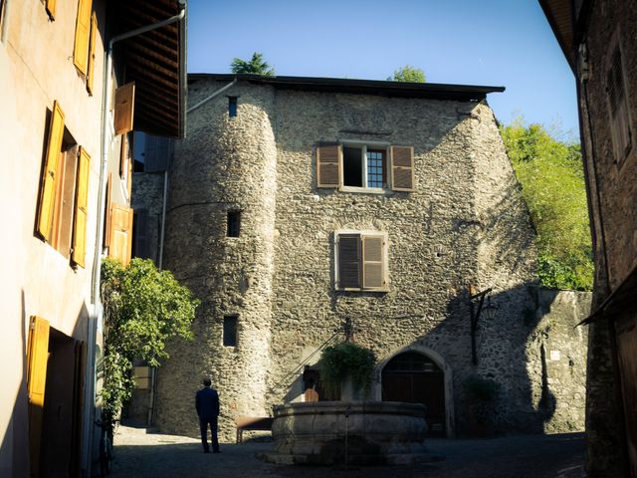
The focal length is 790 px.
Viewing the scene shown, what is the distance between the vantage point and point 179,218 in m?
18.8

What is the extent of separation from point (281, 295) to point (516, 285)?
5.81m

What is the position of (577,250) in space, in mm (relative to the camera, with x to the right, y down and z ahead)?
(7863, 347, 23922)

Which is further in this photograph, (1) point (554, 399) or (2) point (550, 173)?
(2) point (550, 173)

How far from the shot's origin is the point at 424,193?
64.2ft

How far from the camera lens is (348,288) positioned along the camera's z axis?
61.0 ft

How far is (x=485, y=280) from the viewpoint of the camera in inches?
755

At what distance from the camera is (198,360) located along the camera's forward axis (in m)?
17.6

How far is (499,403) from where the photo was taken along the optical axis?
60.0ft

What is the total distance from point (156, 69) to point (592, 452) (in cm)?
855

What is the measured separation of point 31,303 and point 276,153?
12.7 meters

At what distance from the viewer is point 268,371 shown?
18.0 metres

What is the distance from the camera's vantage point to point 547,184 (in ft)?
79.0

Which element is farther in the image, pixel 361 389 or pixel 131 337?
pixel 361 389

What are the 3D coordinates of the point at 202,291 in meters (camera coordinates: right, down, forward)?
(-2.64, 1.19, 17.98)

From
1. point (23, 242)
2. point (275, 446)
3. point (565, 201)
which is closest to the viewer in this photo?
point (23, 242)

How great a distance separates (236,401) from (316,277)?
345 centimetres

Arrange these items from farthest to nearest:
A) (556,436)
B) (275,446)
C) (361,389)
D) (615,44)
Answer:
1. (361,389)
2. (556,436)
3. (275,446)
4. (615,44)

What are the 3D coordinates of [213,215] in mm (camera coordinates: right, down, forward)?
(-2444, -544, 18359)

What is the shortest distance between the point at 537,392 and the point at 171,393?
28.0ft

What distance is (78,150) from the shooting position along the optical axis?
28.3 ft

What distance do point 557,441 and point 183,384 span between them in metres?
8.55

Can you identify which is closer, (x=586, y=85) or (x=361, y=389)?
(x=586, y=85)
